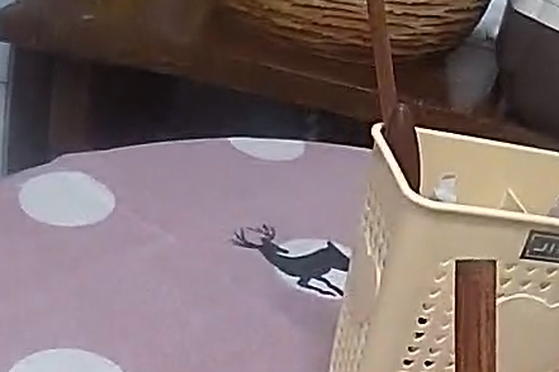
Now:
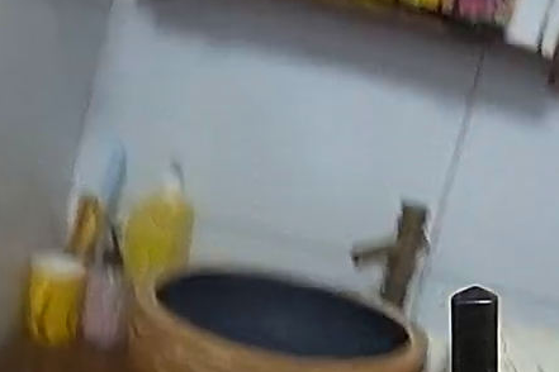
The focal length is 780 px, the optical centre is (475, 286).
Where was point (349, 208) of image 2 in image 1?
out of view
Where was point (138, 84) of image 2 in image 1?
out of view
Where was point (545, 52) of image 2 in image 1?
out of view
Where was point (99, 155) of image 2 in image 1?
out of view
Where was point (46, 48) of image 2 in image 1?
out of view
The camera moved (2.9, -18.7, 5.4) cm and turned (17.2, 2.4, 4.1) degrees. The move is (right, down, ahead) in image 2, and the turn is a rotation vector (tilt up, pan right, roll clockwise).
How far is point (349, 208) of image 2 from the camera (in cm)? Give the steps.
Match in image 1: out of view, so can't triangulate
Estimated depth ~ 118.6 cm
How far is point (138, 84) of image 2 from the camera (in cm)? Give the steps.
Match in image 1: out of view, so can't triangulate
Estimated depth ~ 108.7 cm
